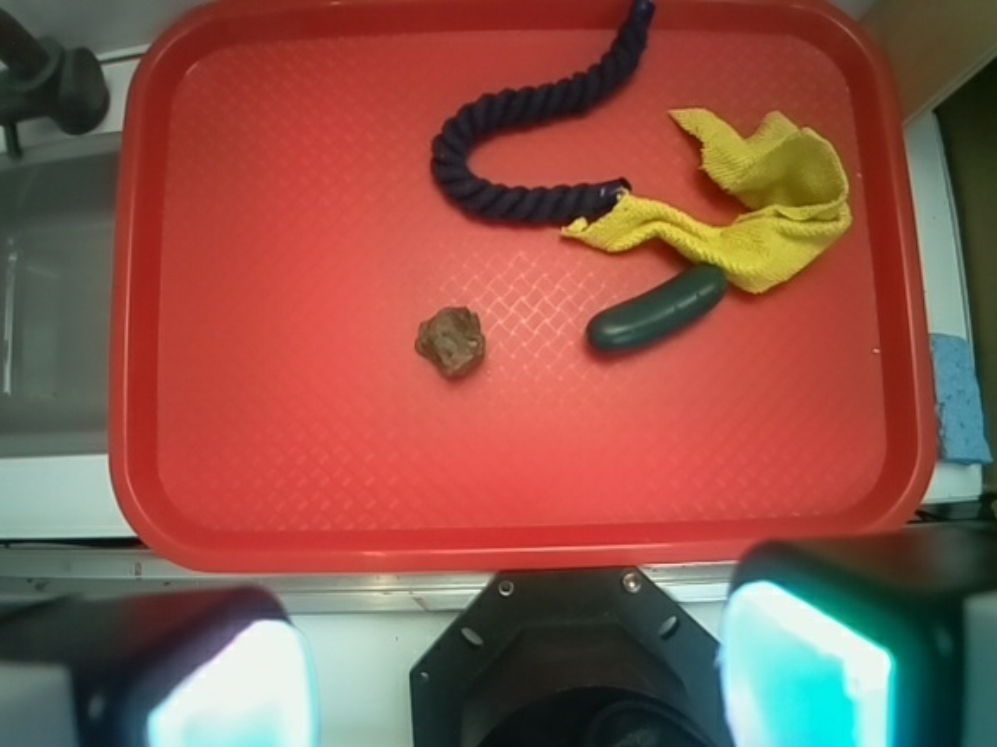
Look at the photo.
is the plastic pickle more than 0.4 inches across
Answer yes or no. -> yes
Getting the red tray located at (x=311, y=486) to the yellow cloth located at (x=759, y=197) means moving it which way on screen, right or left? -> right
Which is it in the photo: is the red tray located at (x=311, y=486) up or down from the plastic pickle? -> down
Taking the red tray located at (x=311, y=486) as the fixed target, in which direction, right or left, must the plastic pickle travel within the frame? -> left
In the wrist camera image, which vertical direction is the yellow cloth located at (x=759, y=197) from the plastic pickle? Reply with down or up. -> up
